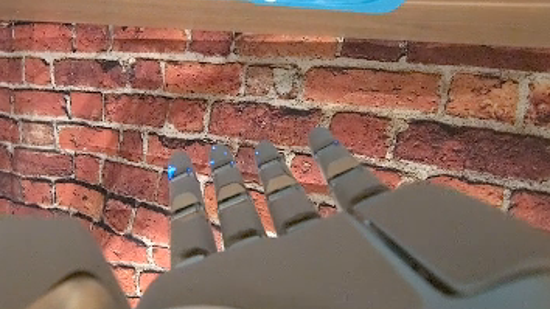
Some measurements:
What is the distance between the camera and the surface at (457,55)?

0.586m

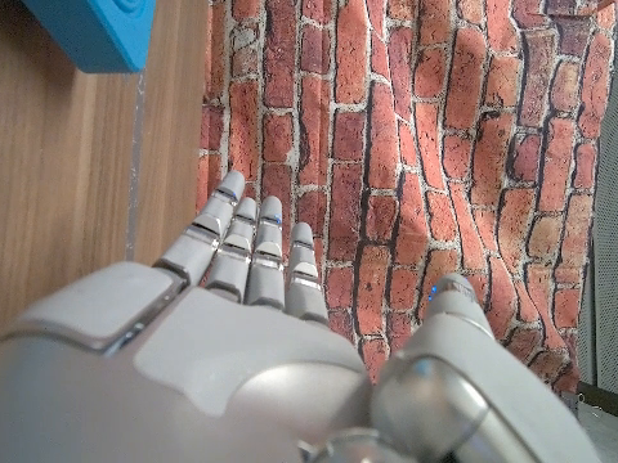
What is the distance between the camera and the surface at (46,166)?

0.159m

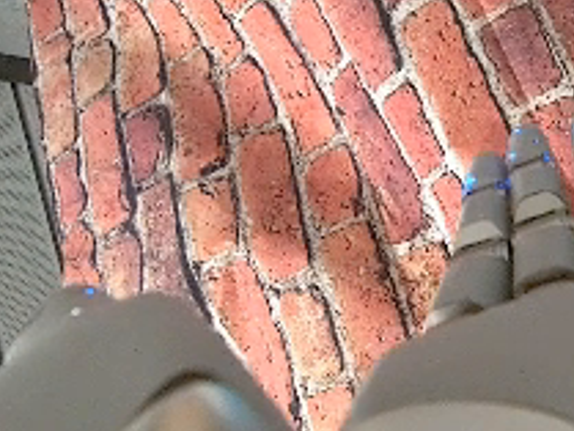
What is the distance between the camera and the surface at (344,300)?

0.643m

